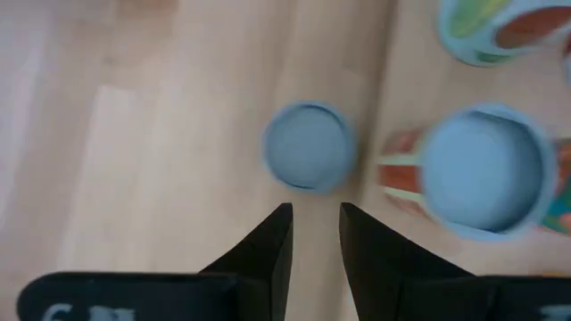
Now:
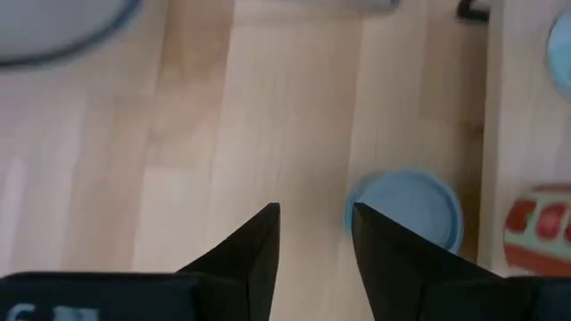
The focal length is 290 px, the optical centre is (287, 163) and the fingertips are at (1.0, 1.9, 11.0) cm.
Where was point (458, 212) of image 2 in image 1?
[350, 143]
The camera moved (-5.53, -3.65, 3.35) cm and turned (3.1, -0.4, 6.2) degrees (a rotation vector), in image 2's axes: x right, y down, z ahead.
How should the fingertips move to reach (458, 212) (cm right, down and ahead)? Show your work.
In image 1: (350, 143)
Lens distortion: small
Without the rotation = (350, 143) rotated by (-3.1, 0.4, -6.2) degrees = (350, 152)
Disparity in x = 350 - 458 = -108 px
Pixels from centre = 350 - 287 = 63 px
Depth = (focal length * move right - pixels from centre * move ahead) / disparity = (290 * (-5.53) - 63 * 3.35) / (-108) = (-1603.7 - 211.05) / (-108) = -1814.75 / (-108) = 16.8 cm
Right of the camera = (x - centre x) * depth / focal length = (458 - 287) * 16.8 / 290 = 9.9 cm
Down from the camera = (y - centre y) * depth / focal length = (212 - 163) * 16.8 / 290 = 2.8 cm
From the fingertips = (right, down, depth) - fingertips = (9.9, 2.8, 16.8) - (1.0, 1.9, 11.0) = (8.9, 0.9, 5.8) cm
Between the fingers? no
